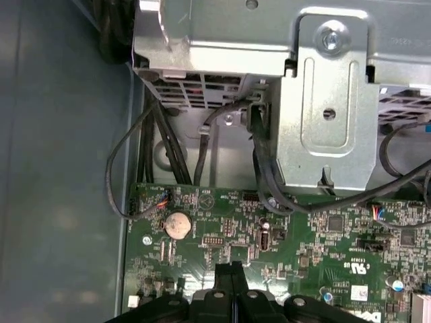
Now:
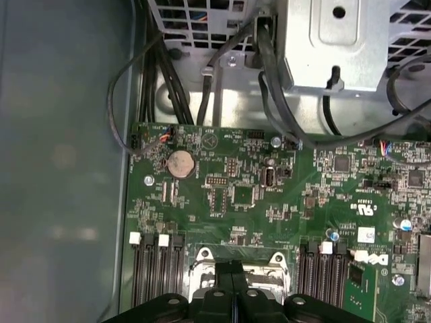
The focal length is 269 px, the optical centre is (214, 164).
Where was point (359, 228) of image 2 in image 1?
[353, 286]
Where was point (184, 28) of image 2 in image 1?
[180, 98]
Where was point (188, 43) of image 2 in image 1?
[185, 105]
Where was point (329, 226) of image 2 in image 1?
[323, 284]
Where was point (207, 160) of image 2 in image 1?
[203, 220]
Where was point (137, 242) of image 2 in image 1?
[136, 304]
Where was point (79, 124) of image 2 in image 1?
[79, 215]
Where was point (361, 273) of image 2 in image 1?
out of view
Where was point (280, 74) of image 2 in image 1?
[273, 166]
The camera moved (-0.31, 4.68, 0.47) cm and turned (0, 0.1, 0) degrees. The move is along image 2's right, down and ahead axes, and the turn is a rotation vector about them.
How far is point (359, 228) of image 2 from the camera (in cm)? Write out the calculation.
In image 1: (353, 286)
Lens distortion: small
Corrected for the turn = (353, 286) rotated by (0, -0.1, 0) degrees = (352, 286)
Disparity in y = 286 − 228 = 58 px
Pixels from centre = 286 − 164 = 122 px
Depth = (focal length × move down − pixels from centre × move ahead) ÷ disparity = (269 × 4.68 − 122 × 0.47) ÷ 58 = (1258.92 − 57.34) ÷ 58 = 1201.58 ÷ 58 = 20.7 cm
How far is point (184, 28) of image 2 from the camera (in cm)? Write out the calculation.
In image 1: (180, 98)
Lens distortion: small
Corrected for the turn = (180, 98) rotated by (0, -0.1, 0) degrees = (180, 98)
Disparity in y = 98 − 28 = 70 px
Pixels from centre = 98 − 164 = -66 px
Depth = (focal length × move down − pixels from centre × move ahead) ÷ disparity = (269 × 4.68 − (-66) × 0.47) ÷ 70 = (1258.92 − (-31.02)) ÷ 70 = 1289.94 ÷ 70 = 18.4 cm
